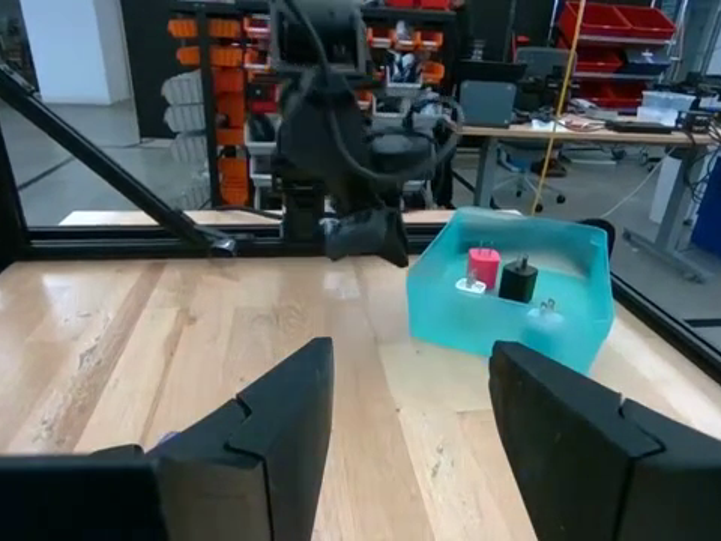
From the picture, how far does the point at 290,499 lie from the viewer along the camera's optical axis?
7.0 cm

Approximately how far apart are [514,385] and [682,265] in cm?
304.5

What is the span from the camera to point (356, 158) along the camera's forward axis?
0.389 metres

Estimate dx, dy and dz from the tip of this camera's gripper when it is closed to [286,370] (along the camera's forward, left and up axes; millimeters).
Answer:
(-24, 24, 1)

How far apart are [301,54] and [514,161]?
3.457 meters

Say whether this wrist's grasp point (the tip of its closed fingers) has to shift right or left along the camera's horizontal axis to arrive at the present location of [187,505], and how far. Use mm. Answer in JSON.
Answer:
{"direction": "left", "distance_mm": 25}

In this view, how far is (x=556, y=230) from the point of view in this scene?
2.053 ft

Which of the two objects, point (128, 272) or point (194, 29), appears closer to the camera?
point (128, 272)

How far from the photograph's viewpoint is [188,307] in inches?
20.06

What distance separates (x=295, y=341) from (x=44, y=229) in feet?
1.331

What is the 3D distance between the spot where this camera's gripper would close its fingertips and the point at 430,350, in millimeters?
359

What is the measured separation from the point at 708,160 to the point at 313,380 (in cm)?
325.1

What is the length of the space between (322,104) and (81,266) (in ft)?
1.286

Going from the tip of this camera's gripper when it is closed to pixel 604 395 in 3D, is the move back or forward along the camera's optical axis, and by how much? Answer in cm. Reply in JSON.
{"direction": "back", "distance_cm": 3.5}

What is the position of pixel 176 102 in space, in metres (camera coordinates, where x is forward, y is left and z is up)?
(2.443, 0.928, 0.844)

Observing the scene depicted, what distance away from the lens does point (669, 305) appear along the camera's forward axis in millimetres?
2284

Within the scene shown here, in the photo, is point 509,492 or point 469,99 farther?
point 469,99

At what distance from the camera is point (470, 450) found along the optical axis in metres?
0.348

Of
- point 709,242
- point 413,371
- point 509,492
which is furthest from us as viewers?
point 709,242

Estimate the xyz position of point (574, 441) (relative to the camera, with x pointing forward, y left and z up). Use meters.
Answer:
(0.070, -0.031, -0.025)

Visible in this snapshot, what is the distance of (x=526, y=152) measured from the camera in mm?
3478

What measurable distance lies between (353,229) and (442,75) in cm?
187.5

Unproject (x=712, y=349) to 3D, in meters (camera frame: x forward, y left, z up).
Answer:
(0.457, -0.336, -0.075)

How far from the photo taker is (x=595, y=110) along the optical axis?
8.759 feet

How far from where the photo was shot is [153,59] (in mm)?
3556

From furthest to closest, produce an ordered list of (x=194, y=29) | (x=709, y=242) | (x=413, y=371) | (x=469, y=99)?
(x=709, y=242) > (x=194, y=29) > (x=469, y=99) > (x=413, y=371)

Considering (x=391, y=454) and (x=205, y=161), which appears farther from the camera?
(x=205, y=161)
